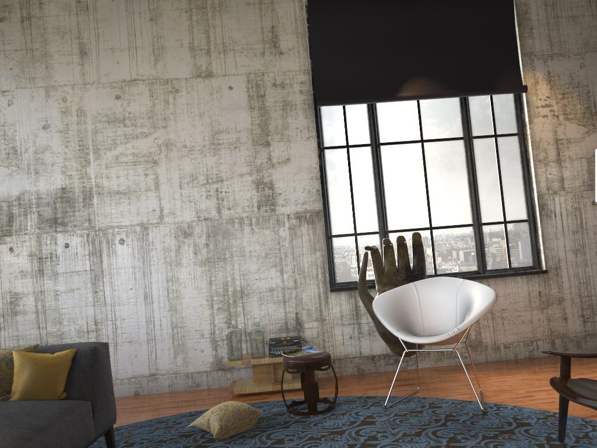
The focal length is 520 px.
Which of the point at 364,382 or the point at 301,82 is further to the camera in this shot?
the point at 301,82

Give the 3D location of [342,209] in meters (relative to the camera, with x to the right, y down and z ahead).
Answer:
(0.51, -0.36, 6.01)

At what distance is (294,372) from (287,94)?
10.6 ft

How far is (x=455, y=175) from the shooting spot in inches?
240

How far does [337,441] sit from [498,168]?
13.1 feet

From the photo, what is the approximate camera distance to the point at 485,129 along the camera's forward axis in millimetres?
6155

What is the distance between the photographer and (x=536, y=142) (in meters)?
6.06

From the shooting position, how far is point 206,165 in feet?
19.2

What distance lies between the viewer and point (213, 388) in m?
5.68

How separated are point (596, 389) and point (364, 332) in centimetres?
297

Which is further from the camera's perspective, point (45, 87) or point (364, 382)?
point (45, 87)

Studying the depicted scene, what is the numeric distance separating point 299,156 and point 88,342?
3.31 m

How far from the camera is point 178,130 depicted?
5873 mm

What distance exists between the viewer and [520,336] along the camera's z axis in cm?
590

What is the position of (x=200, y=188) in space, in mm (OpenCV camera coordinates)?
(-1110, -587, 5840)

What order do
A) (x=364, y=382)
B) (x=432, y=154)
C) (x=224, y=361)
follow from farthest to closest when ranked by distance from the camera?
1. (x=432, y=154)
2. (x=224, y=361)
3. (x=364, y=382)

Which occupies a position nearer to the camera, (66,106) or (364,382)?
(364,382)

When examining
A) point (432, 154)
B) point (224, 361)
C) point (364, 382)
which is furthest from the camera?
point (432, 154)

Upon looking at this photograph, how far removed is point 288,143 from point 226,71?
3.60 ft

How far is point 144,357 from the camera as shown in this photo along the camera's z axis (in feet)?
18.6

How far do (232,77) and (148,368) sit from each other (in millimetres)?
3408

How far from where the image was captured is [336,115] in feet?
20.0

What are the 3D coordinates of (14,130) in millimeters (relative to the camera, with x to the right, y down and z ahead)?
(-3178, -1235, 5790)
